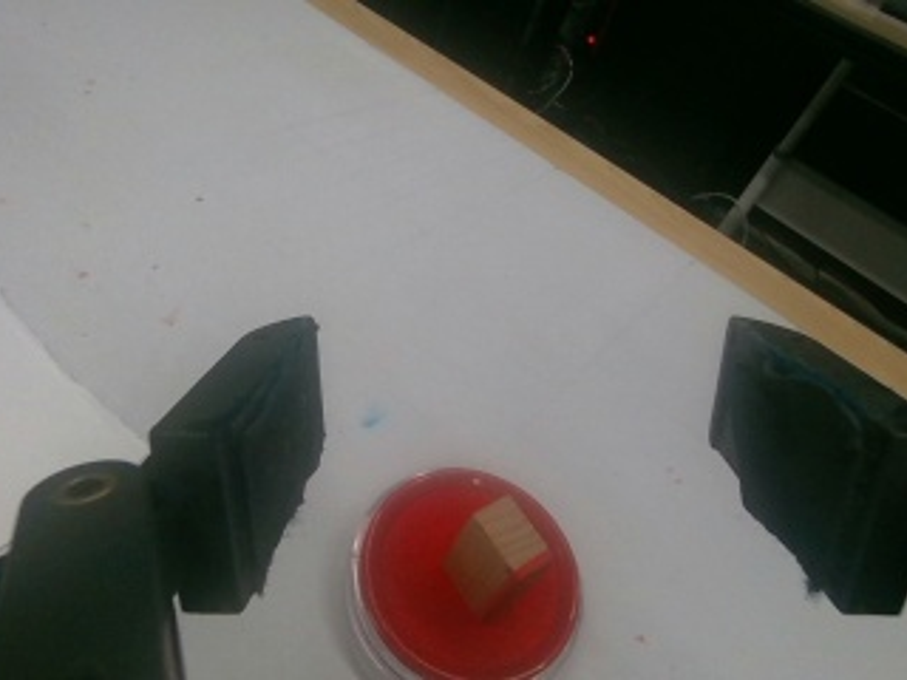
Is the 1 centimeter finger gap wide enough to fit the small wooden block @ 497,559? No
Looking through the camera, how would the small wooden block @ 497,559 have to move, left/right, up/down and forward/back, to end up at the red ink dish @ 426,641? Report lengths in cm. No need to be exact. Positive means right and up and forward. [-2, -3, +1]
